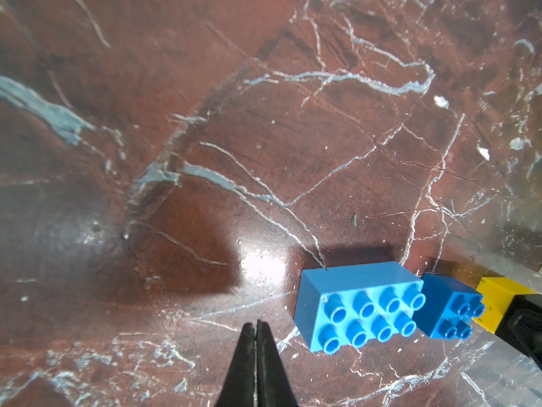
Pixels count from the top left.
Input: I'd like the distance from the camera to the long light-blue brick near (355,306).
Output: 11.2 centimetres
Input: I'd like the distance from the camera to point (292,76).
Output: 9.0 centimetres
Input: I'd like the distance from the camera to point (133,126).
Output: 7.5 centimetres
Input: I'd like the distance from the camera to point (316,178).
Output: 10.8 centimetres
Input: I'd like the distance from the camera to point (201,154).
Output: 8.6 centimetres
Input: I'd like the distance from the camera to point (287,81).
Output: 9.0 centimetres
